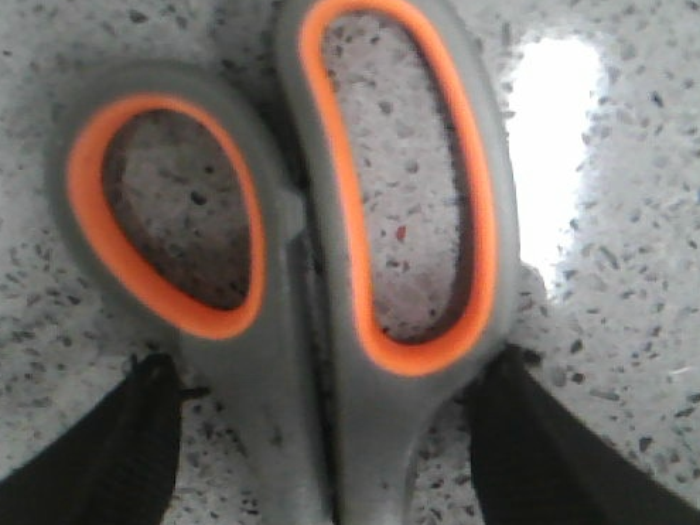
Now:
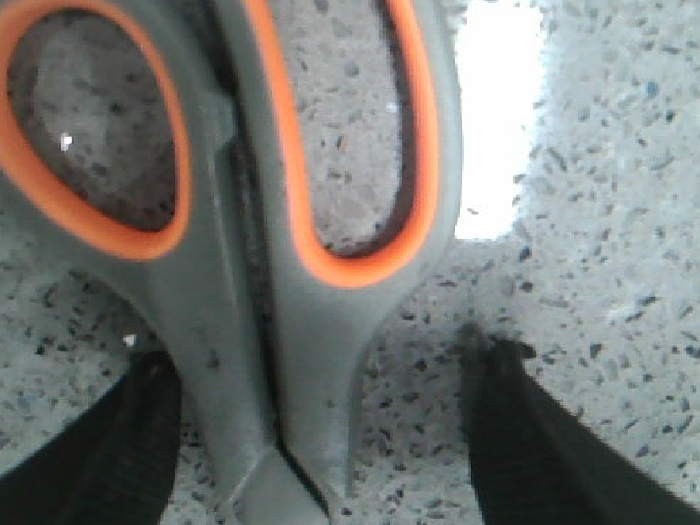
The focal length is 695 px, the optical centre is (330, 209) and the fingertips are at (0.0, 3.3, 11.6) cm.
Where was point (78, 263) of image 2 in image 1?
[155, 336]
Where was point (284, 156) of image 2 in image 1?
[350, 250]
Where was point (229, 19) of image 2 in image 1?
[303, 122]
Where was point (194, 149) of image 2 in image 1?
[268, 241]
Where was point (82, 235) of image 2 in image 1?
[161, 312]
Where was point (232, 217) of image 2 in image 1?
[298, 301]
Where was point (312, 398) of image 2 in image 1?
[368, 479]
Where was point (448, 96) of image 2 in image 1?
[505, 196]
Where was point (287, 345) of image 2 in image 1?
[346, 429]
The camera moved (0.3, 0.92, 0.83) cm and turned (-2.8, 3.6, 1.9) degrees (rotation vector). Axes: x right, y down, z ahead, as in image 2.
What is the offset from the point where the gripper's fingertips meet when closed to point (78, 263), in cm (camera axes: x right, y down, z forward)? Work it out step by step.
In image 1: (155, 336)
Lens distortion: small
Without the rotation = (155, 336) rotated by (2.8, -3.6, -1.9) degrees = (113, 310)
Disparity in y = 310 − 263 = 47 px
Pixels from centre = 310 − 209 = 101 px
Depth = (focal length × move down − pixels from centre × move ahead) / disparity = (695 × 0.92 − 101 × 0.83) / 47 = (639.4 − 83.83) / 47 = 555.57 / 47 = 11.8 cm
Right of the camera = (x − centre x) × depth / focal length = (78 − 330) × 11.8 / 695 = -4.3 cm
Down from the camera = (y − centre y) × depth / focal length = (263 − 209) × 11.8 / 695 = 0.9 cm
From the fingertips = (right, down, depth) − fingertips = (-4.3, 0.9, 11.8) − (0.0, 3.3, 11.6) = (-4.3, -2.4, 0.2) cm
Between the fingers? no
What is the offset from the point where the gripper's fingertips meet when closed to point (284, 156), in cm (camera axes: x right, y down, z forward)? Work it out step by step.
In image 1: (350, 250)
Lens distortion: small
Without the rotation = (350, 250) rotated by (2.8, -3.6, -1.9) degrees = (307, 216)
Disparity in y = 216 − 156 = 60 px
Pixels from centre = 216 − 209 = 7 px
Depth = (focal length × move down − pixels from centre × move ahead) / disparity = (695 × 0.92 − 7 × 0.83) / 60 = (639.4 − 5.81) / 60 = 633.59 / 60 = 10.6 cm
Right of the camera = (x − centre x) × depth / focal length = (284 − 330) × 10.6 / 695 = -0.7 cm
Down from the camera = (y − centre y) × depth / focal length = (156 − 209) × 10.6 / 695 = -0.8 cm
From the fingertips = (right, down, depth) − fingertips = (-0.7, -0.8, 10.6) − (0.0, 3.3, 11.6) = (-0.7, -4.1, -1.0) cm
Between the fingers? no
